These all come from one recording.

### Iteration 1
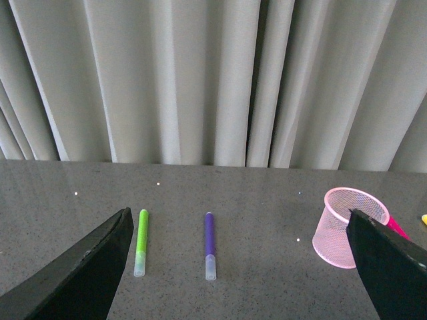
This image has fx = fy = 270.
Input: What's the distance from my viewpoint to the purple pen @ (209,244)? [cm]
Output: Approx. 44 cm.
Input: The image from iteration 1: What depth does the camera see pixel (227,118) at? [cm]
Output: Approx. 60 cm.

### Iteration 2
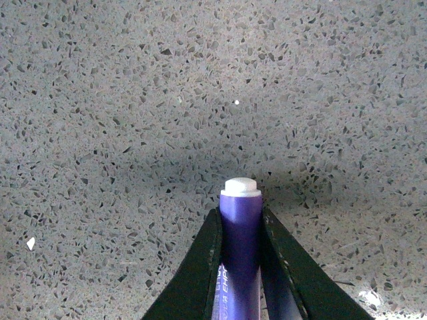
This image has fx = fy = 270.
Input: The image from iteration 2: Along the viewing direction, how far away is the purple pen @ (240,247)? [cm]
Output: Approx. 9 cm.
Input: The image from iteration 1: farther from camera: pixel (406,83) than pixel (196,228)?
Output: Yes.
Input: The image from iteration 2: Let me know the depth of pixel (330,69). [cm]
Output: Approx. 11 cm.
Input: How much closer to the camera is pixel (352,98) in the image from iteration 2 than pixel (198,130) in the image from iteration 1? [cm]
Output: 52 cm.
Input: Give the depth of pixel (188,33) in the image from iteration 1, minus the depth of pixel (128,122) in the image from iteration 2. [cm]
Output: 39 cm.
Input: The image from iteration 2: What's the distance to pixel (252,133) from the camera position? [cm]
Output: Approx. 11 cm.
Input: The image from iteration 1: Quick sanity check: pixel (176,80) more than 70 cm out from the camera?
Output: No.
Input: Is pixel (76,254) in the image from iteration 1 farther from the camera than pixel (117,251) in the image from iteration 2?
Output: No.
